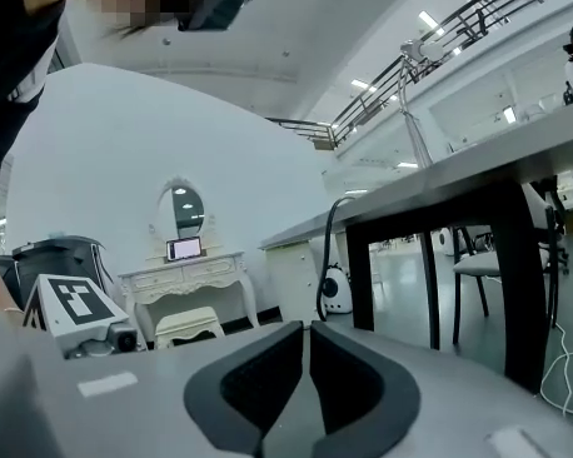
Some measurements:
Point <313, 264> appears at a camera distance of 61.8 inches.
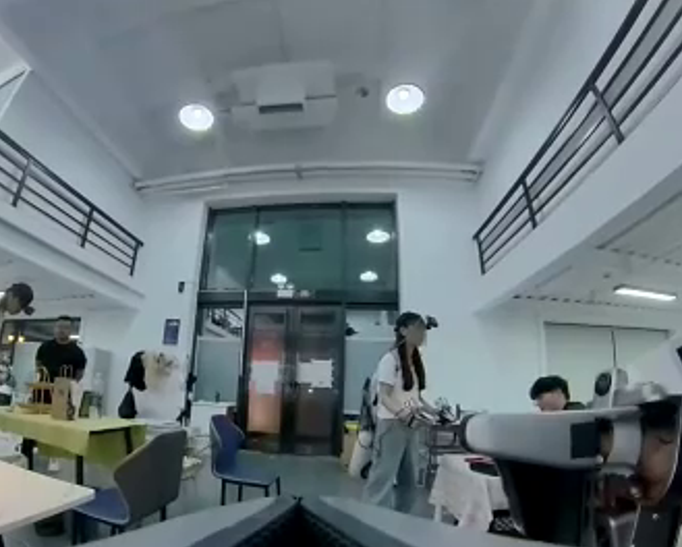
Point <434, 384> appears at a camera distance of 178.0 inches.
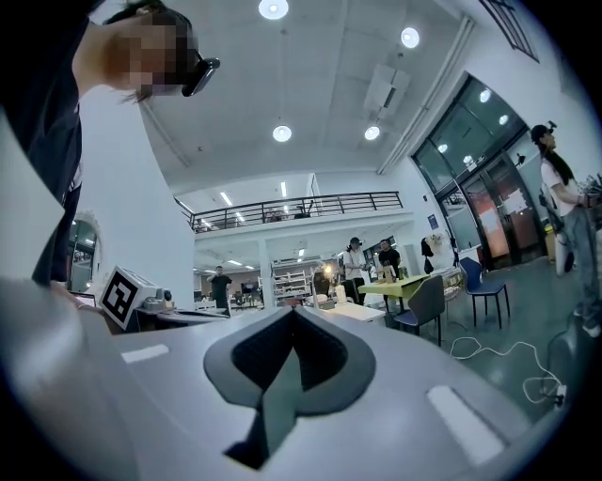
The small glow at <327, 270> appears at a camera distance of 44.5 inches.
